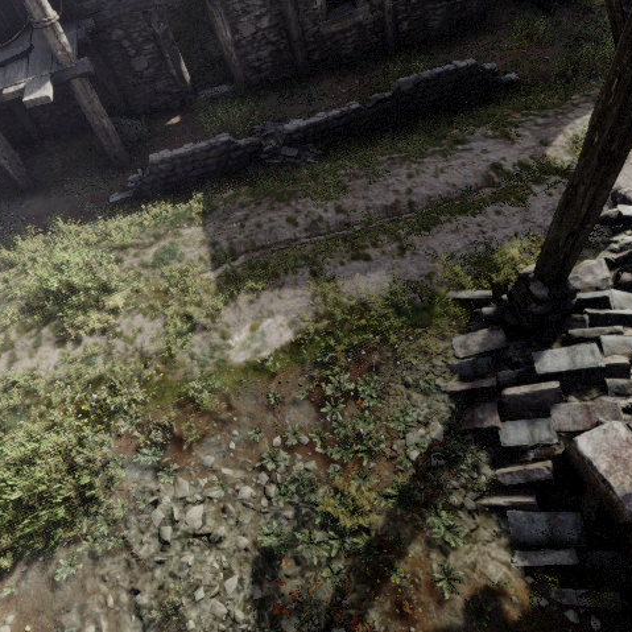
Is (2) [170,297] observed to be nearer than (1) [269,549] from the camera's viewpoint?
No

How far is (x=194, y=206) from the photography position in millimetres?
8843

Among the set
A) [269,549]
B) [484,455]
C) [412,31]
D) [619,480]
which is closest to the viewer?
[619,480]

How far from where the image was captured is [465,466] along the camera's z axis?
554 centimetres

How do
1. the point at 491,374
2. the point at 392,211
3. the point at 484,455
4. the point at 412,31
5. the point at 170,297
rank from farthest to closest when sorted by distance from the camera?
the point at 412,31, the point at 392,211, the point at 170,297, the point at 491,374, the point at 484,455

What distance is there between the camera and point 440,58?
37.4 ft

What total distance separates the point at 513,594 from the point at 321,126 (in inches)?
348

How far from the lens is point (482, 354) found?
250 inches

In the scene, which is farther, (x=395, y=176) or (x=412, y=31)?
(x=412, y=31)

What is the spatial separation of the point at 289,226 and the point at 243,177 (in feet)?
6.81

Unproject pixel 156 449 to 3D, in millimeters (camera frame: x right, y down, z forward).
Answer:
(-2334, 1937, 5995)

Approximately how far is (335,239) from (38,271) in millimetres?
5533

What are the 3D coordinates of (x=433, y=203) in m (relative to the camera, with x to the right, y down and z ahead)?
(2.22, -2.15, 8.25)

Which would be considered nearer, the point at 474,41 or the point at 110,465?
the point at 110,465

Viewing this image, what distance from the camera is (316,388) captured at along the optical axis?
21.0 feet

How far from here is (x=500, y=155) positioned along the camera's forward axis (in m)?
8.77

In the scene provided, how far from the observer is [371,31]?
37.2ft

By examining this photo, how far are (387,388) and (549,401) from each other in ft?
6.67

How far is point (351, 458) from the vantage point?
5710 millimetres

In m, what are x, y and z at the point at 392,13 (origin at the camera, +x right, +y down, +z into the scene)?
(1.95, -7.83, 11.09)

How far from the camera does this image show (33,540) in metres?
5.42

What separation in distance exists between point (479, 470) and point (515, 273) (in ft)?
10.9

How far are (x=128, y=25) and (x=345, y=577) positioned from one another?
12057 mm
